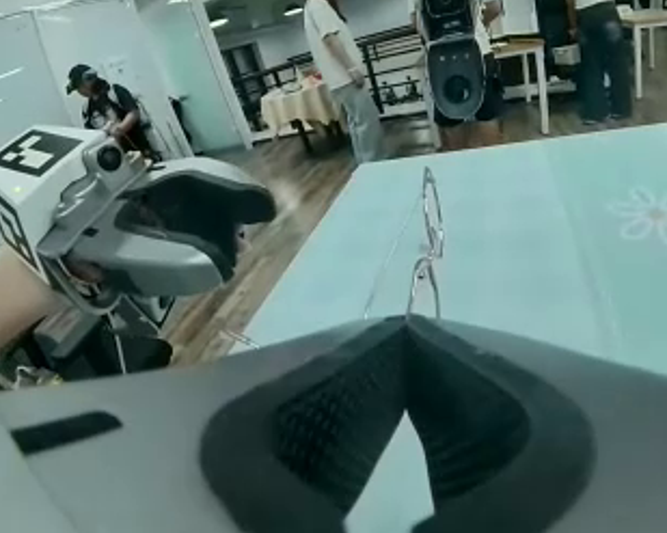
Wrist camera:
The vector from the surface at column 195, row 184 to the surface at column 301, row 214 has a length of 8 ft.
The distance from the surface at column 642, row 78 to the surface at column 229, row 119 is 18 ft.
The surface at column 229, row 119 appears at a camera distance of 15 ft.
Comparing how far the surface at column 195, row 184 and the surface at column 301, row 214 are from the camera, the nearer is the surface at column 195, row 184.
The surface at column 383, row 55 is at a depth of 11 ft.
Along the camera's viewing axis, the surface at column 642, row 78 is 7 ft out.
